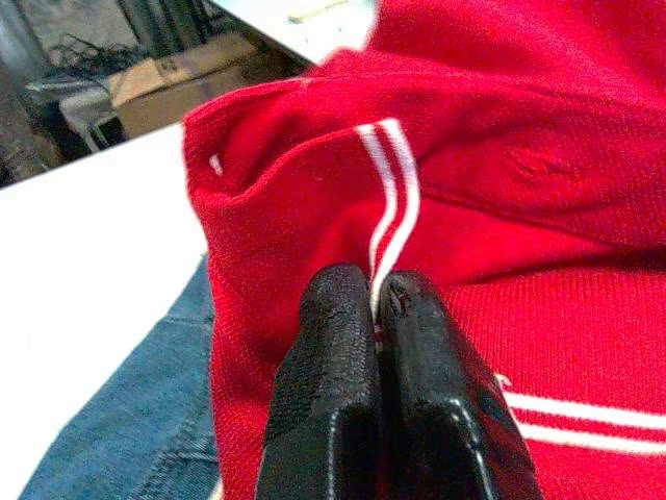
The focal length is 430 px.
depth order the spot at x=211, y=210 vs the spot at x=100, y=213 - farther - the spot at x=100, y=213
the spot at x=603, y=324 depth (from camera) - 9.3 centimetres
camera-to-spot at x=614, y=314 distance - 9.4 centimetres
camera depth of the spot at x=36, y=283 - 35.2 centimetres
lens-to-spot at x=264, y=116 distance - 9.4 centimetres
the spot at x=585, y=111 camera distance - 8.7 centimetres
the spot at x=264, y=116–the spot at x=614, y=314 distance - 9.0 centimetres
